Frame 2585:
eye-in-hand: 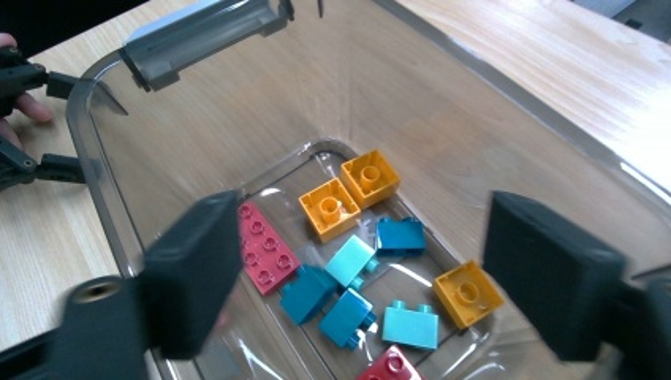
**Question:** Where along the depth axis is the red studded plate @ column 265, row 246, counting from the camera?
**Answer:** I'd say 0.232 m.

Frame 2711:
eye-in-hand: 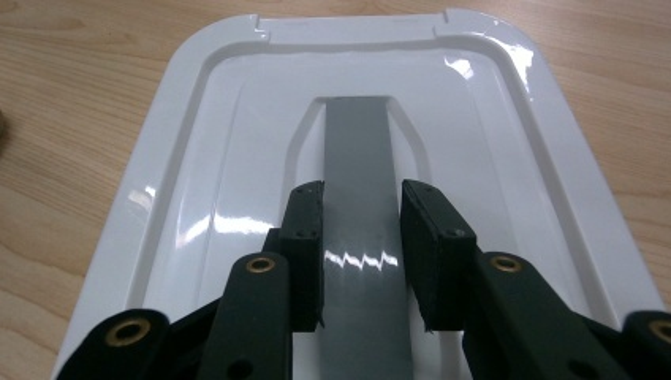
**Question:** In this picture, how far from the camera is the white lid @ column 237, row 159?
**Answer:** 0.133 m.

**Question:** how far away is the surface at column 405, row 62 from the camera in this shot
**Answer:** Roughly 0.163 m from the viewpoint.

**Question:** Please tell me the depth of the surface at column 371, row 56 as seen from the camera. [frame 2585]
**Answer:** Maybe 0.206 m.

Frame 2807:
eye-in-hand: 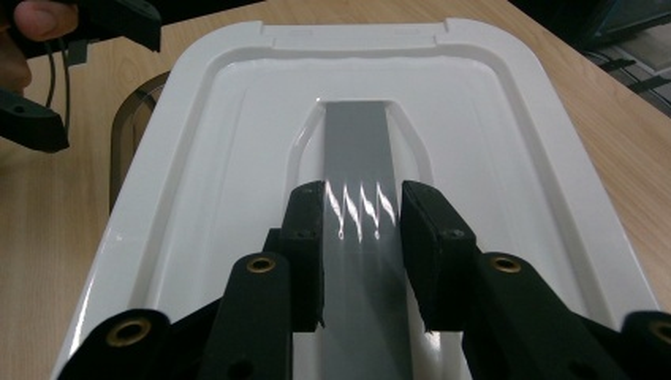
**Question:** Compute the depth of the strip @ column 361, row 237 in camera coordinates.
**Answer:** 0.096 m or so.

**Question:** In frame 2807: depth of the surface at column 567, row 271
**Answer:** The camera is 0.098 m from the surface at column 567, row 271.

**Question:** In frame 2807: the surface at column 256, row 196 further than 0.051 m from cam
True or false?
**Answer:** true

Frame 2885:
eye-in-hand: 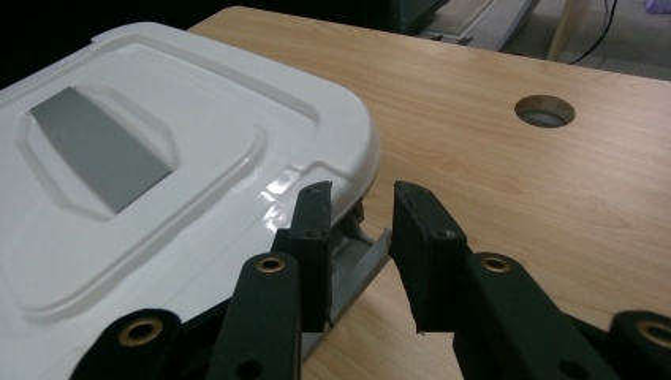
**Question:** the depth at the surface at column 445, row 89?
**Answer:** Looks like 0.361 m.

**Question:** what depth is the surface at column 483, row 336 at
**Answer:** Roughly 0.062 m.

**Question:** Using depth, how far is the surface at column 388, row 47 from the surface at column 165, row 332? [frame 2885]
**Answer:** approx 0.441 m

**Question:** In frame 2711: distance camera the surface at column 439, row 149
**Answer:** It's 0.138 m away.

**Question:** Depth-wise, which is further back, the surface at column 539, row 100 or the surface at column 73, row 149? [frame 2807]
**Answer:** The surface at column 73, row 149 sits farther back.

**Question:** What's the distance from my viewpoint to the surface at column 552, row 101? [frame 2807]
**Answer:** Estimated at 0.138 m.

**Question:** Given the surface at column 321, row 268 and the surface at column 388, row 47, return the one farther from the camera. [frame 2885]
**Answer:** The surface at column 388, row 47 is more distant.

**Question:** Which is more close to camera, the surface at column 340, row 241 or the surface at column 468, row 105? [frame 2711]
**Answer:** The surface at column 340, row 241 is in front.

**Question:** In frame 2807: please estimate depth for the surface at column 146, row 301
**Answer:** Roughly 0.095 m.

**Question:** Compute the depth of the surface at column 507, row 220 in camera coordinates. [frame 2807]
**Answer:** Around 0.109 m.

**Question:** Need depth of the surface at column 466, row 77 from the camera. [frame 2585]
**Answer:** Roughly 0.157 m.

